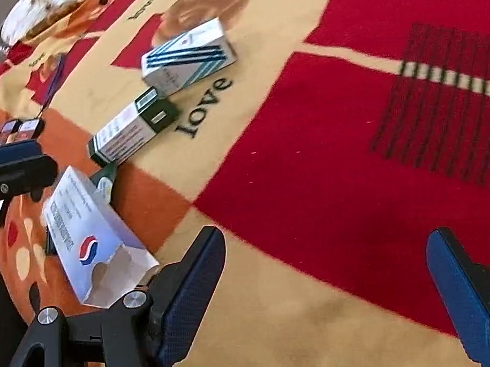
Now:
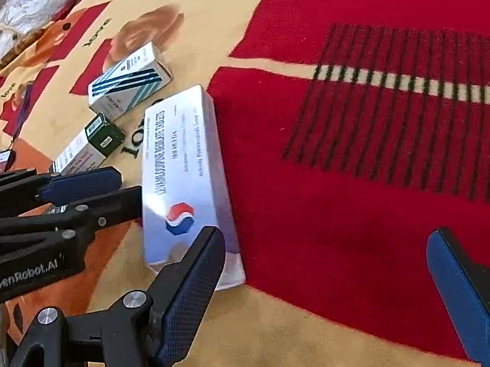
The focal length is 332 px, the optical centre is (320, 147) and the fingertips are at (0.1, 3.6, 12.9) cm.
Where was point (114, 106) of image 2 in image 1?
[170, 81]
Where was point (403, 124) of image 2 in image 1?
out of view
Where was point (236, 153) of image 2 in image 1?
[319, 141]
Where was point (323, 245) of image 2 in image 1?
[412, 244]
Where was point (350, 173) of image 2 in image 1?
[441, 171]
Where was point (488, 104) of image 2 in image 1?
out of view
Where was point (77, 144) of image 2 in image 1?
[125, 117]
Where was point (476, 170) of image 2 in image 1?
out of view
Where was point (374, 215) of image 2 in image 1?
[463, 216]
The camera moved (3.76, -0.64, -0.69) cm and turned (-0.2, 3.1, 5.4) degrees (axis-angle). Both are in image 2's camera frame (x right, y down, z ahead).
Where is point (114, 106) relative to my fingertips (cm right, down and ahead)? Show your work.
Match in image 1: (170, 81)
Lens distortion: too large to triangulate
Depth ≈ 23.4 cm
Right of the camera ≈ -17.0 cm
Down from the camera ≈ -3.4 cm
Offset = (right, down, depth) - fingertips = (-17.0, -3.4, 23.4) - (0.1, 3.6, 12.9) = (-17.1, -7.0, 10.5) cm
If I closed now, would that point be between the fingertips? no
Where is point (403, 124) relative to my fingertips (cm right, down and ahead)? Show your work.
Match in image 1: out of view, so can't triangulate
Depth ≈ 17.5 cm
Right of the camera = (x - centre x) × depth / focal length = (403 - 320) × 17.5 / 332 = 4.4 cm
Down from the camera = (y - centre y) × depth / focal length = (124 - 147) × 17.5 / 332 = -1.2 cm
Offset = (right, down, depth) - fingertips = (4.4, -1.2, 17.5) - (0.1, 3.6, 12.9) = (4.3, -4.8, 4.6) cm
If I closed now, would that point be between the fingertips? no
